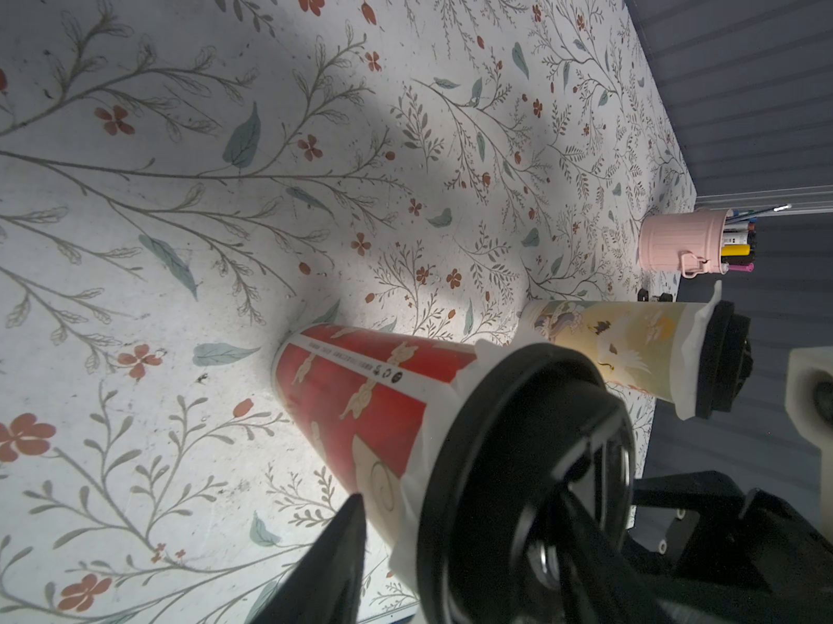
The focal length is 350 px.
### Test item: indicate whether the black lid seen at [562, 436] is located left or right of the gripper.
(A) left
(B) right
(B) right

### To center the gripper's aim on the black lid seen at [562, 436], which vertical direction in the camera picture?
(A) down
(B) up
(B) up

